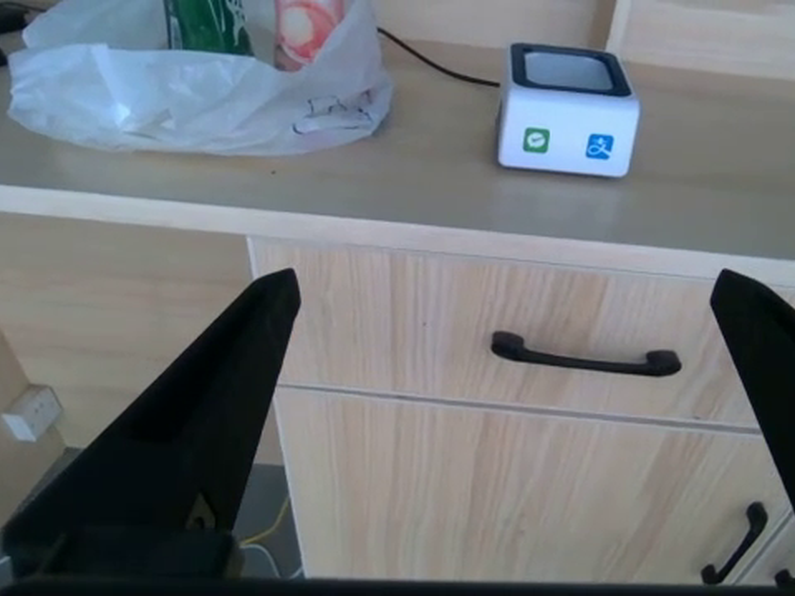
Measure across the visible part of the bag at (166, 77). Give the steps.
True size: about 25.7 cm
Edge pixels: (12, 77), (388, 77)
Size in pixels = 388 - 12 = 376 px
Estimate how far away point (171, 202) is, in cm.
30.9
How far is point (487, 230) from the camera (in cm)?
31.4
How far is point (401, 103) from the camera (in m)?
0.48
